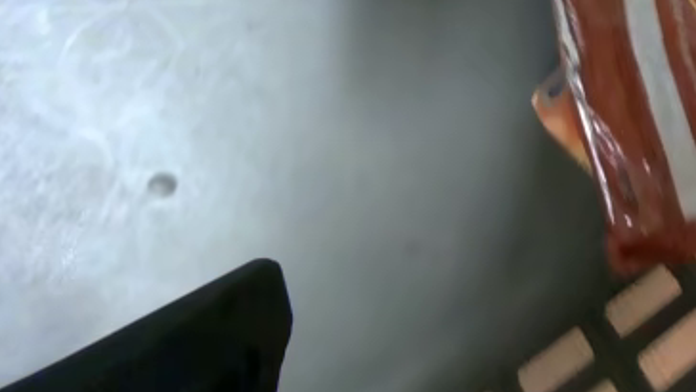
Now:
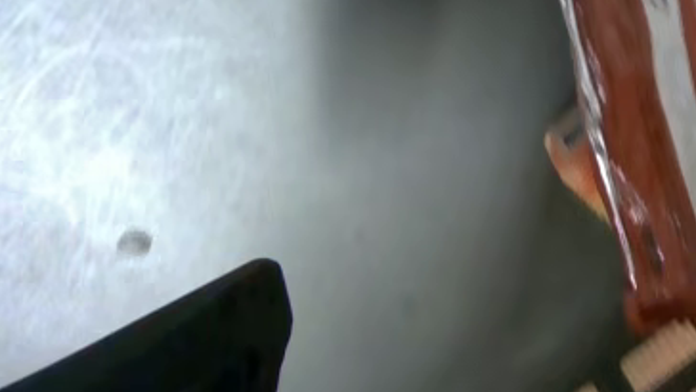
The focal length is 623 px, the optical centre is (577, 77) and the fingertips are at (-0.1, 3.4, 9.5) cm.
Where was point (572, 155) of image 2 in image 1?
[556, 107]
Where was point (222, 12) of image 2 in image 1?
out of view
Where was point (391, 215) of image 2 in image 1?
[392, 164]
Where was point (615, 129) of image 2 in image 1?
[593, 76]
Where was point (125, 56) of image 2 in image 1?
[158, 12]
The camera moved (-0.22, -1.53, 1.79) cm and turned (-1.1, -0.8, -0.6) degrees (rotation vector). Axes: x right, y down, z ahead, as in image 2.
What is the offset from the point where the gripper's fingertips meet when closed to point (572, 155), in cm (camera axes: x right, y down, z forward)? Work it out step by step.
Same point in image 1: (556, 107)
Lens distortion: small
With the camera's turn undone = (556, 107) rotated by (1.1, 0.8, 0.6) degrees = (564, 95)
Shift in y = 95 - 155 = -60 px
Pixels from centre = 95 - 77 = 18 px
Depth = (focal length * move down - pixels from centre * move ahead) / shift = (623 * (-1.53) - 18 * 1.79) / (-60) = (-953.19 - 32.22) / (-60) = -985.41 / (-60) = 16.4 cm
Right of the camera = (x - centre x) * depth / focal length = (572 - 577) * 16.4 / 623 = -0.1 cm
Down from the camera = (y - centre y) * depth / focal length = (155 - 77) * 16.4 / 623 = 2.1 cm
From the fingertips = (right, down, depth) - fingertips = (-0.1, 2.1, 16.4) - (-0.1, 3.4, 9.5) = (0.0, -1.3, 6.9) cm
Would closing now pinch that exact spot? no
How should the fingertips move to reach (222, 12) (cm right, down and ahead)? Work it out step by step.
Same point in image 1: out of view, so can't triangulate
Depth ~ 13.6 cm
Right of the camera = (x - centre x) * depth / focal length = (222 - 577) * 13.6 / 623 = -7.7 cm
Down from the camera = (y - centre y) * depth / focal length = (12 - 77) * 13.6 / 623 = -1.4 cm
From the fingertips = (right, down, depth) - fingertips = (-7.7, -1.4, 13.6) - (-0.1, 3.4, 9.5) = (-7.6, -4.8, 4.1) cm
Would closing now pinch that exact spot? no
